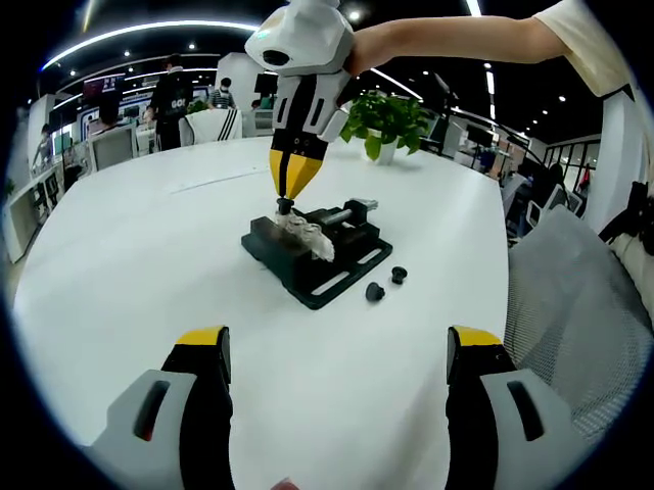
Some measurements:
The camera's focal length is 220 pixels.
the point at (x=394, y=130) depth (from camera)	0.692 m
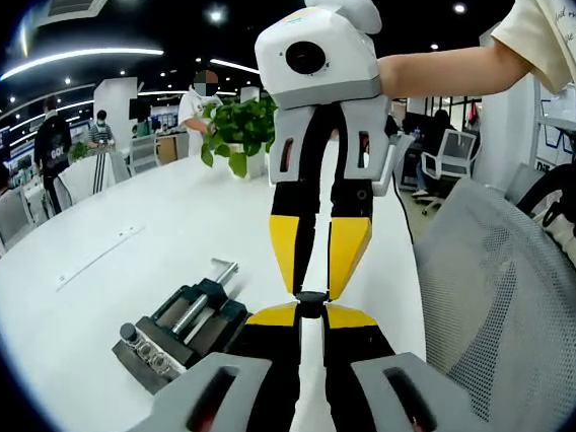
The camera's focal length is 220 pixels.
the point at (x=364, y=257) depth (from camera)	0.339 m
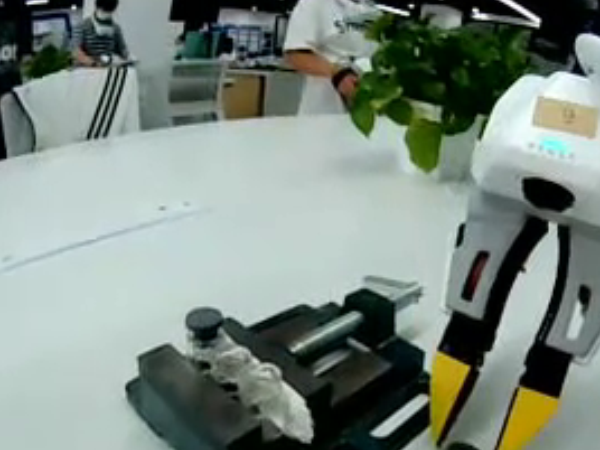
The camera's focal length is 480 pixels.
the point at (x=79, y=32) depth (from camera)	3.466 m
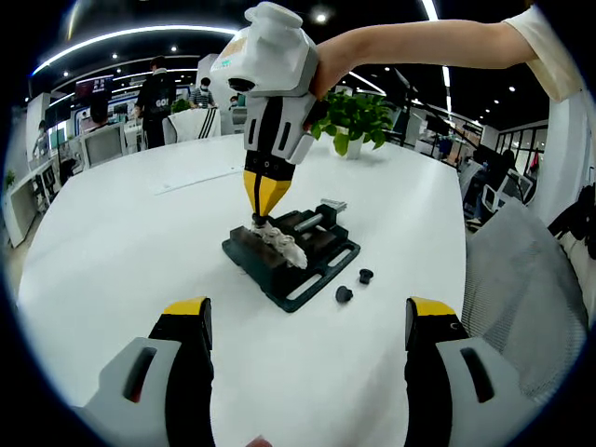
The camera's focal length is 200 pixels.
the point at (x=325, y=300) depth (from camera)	0.204 m
